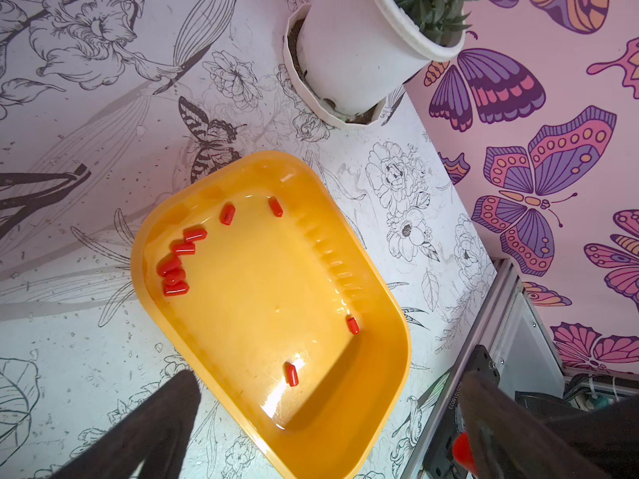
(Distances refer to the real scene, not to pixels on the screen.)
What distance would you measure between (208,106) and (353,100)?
0.17m

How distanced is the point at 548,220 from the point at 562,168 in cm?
9.3

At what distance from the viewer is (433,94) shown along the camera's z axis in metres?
0.50

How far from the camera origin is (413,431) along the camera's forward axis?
1.124 feet

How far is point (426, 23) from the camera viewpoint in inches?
9.97

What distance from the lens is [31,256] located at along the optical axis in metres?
0.19

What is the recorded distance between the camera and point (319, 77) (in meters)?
0.33

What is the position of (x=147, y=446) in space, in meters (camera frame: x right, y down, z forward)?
(-0.044, 0.050, 0.071)

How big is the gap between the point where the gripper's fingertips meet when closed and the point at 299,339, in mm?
195

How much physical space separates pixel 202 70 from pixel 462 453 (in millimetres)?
350

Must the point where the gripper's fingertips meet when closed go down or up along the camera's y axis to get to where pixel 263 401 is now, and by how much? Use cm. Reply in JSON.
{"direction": "down", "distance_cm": 9.1}

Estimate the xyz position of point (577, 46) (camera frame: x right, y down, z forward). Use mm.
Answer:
(349, -243, 343)

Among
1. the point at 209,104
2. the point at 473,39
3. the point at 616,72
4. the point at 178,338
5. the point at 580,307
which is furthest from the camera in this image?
the point at 580,307

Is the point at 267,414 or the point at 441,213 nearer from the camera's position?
the point at 267,414

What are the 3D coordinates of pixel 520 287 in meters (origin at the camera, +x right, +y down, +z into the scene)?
(0.431, 0.097, 0.558)

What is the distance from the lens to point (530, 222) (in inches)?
19.33

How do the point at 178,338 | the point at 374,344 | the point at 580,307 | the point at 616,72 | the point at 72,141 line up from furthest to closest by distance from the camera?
the point at 580,307 > the point at 616,72 > the point at 374,344 > the point at 72,141 > the point at 178,338

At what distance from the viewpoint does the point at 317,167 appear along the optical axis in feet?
1.11

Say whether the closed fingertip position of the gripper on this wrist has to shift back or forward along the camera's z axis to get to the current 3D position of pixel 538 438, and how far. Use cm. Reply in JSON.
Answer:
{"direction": "back", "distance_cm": 3.3}

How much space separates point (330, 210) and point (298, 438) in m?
0.20

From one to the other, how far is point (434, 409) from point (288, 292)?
26.8 cm

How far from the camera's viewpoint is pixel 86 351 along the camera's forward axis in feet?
0.66

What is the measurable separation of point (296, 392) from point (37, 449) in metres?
0.18

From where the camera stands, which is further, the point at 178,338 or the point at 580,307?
the point at 580,307

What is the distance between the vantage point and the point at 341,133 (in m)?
0.37

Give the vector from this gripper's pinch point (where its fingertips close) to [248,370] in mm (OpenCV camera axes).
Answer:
(-69, 64, 156)

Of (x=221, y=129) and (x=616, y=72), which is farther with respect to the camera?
(x=616, y=72)
